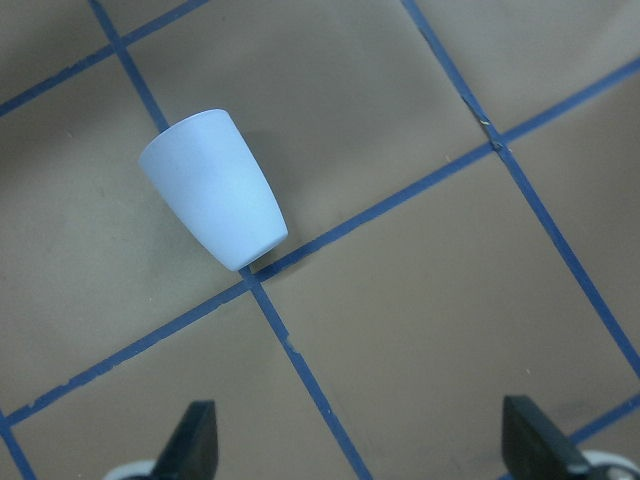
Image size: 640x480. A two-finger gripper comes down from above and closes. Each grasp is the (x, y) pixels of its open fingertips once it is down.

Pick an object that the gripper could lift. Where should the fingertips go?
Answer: [[149, 195], [249, 129]]

